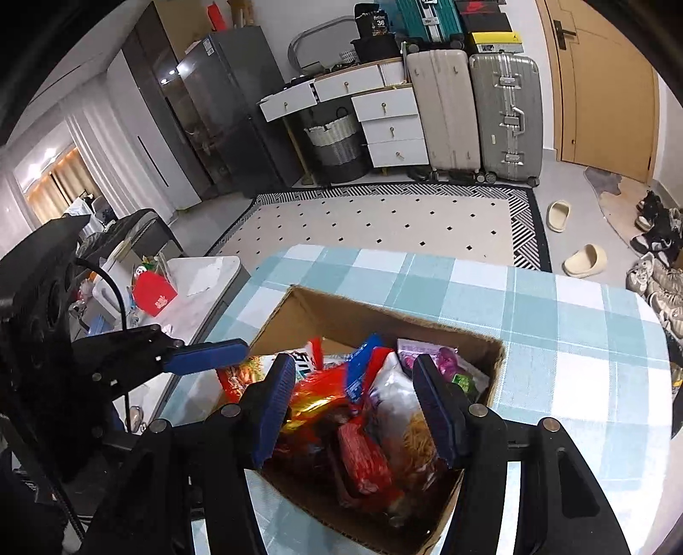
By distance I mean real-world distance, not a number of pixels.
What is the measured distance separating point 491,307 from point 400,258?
0.170m

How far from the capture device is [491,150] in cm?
117.9

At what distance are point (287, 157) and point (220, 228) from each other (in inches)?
34.62

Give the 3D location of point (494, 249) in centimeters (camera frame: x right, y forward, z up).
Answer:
(62.4, 102.9, 20.2)

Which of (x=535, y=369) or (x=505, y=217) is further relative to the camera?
(x=505, y=217)

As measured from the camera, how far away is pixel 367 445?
160mm

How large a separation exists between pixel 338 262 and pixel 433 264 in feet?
0.544

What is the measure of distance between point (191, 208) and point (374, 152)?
2.760m

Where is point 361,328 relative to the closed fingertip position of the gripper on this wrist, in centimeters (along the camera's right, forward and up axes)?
(0.7, 12.9, 0.4)

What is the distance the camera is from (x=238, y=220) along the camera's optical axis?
2052 millimetres

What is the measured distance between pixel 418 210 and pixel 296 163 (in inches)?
48.70

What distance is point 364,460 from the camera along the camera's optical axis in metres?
0.146

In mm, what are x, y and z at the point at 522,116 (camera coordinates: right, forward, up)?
(896, 924, 951)

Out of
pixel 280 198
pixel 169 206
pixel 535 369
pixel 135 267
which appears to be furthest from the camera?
pixel 169 206

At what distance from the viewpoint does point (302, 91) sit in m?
1.310

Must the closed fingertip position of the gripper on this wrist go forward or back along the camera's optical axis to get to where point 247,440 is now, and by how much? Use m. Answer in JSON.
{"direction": "back", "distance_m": 0.062}

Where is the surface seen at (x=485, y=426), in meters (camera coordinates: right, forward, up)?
(0.041, 0.066, -0.041)

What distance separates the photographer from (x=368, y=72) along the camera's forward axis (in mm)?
1103

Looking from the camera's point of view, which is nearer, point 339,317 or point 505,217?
point 339,317

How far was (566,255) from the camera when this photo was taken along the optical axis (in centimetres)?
88.4

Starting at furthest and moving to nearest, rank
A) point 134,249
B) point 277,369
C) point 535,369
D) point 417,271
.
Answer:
point 134,249, point 417,271, point 535,369, point 277,369

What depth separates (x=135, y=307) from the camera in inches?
26.88

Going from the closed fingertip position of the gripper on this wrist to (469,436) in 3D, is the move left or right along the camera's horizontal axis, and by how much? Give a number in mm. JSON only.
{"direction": "right", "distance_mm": 35}

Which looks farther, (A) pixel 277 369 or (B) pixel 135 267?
(B) pixel 135 267

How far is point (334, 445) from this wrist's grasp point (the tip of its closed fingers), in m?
0.093

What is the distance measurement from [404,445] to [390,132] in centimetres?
168.6

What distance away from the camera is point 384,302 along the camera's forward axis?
0.373 metres
